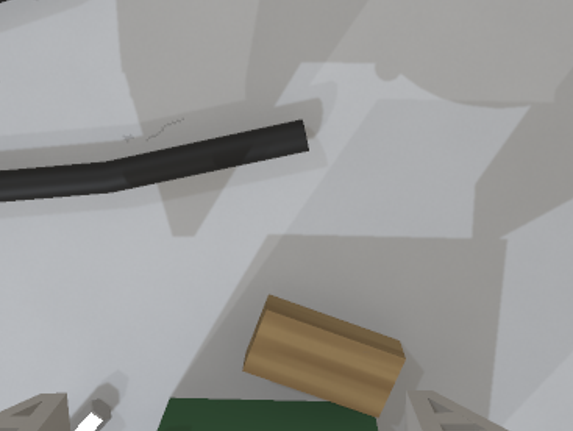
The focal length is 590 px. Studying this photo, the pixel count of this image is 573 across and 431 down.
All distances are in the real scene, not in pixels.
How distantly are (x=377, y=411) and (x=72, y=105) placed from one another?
97 mm

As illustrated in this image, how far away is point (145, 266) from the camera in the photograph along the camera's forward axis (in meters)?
0.14

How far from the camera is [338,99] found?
0.13 metres

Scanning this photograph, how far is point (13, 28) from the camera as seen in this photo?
125 millimetres

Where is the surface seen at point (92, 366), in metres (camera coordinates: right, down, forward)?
(-0.047, 0.036, 0.146)

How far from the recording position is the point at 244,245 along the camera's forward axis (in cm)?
13.6

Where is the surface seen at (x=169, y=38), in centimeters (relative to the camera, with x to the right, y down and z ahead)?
(-2.5, -3.8, 12.4)

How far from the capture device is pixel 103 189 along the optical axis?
0.418 feet

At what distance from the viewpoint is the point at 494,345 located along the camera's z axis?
5.57 inches

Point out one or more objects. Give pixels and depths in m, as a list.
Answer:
- block (323,356): 0.134 m

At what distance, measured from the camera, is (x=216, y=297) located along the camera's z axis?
0.460 ft

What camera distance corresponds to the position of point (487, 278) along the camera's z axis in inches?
5.39
